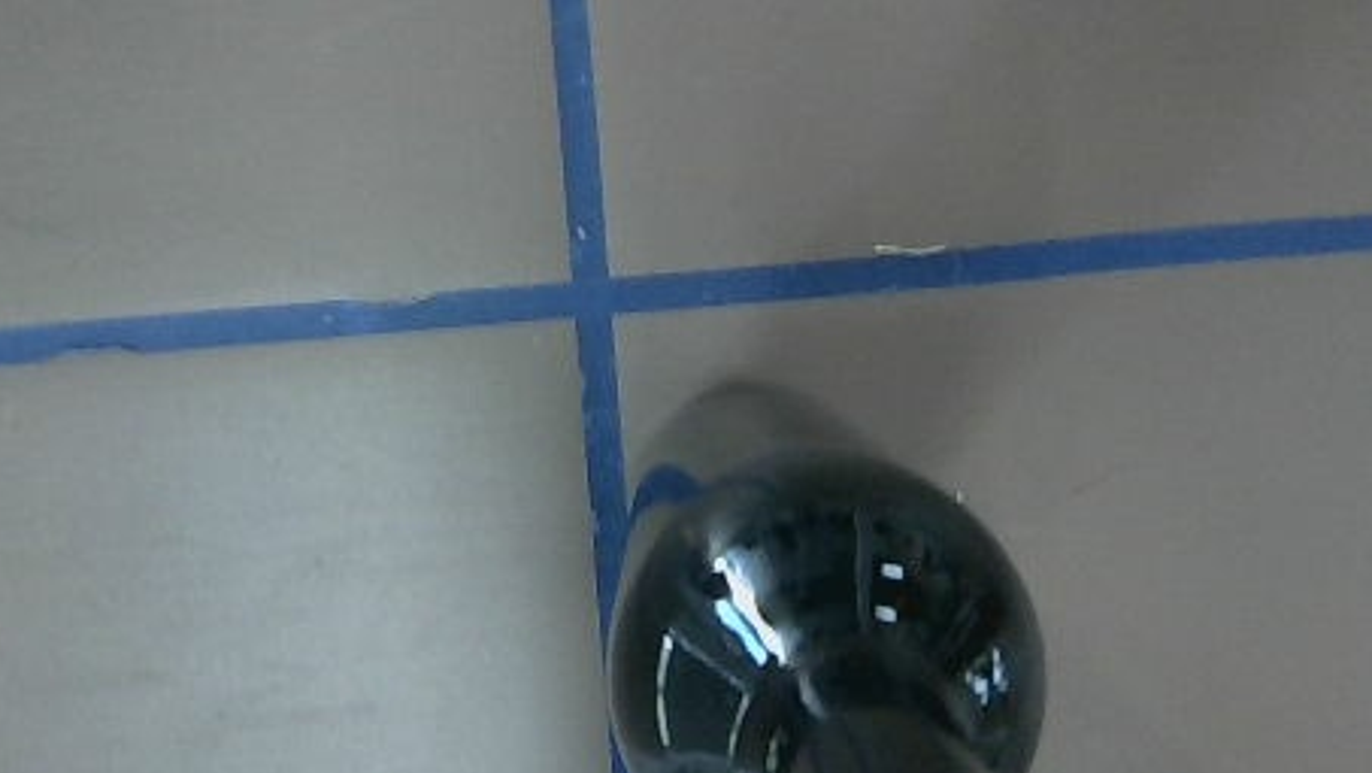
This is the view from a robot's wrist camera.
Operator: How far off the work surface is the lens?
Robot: 37.6cm
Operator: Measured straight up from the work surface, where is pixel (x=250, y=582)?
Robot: 0.0cm
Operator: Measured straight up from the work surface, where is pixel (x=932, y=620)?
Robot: 16.2cm
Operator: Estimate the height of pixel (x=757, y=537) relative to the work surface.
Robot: 15.3cm
